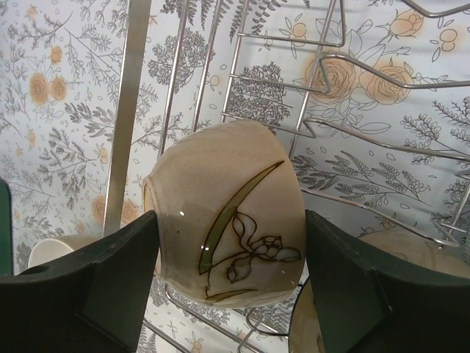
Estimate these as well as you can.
Question: Farther one, the orange flower at <38, 82> or the tan bowl at <222, 190>?
Answer: orange flower

Question: I'm wondering whether the tan bowl at <222, 190> is less wide than 10 cm.
Answer: yes

Question: How far is the orange flower at <38, 82> located from the tan bowl at <222, 190> in centimeters? Number only.
Answer: 36.8

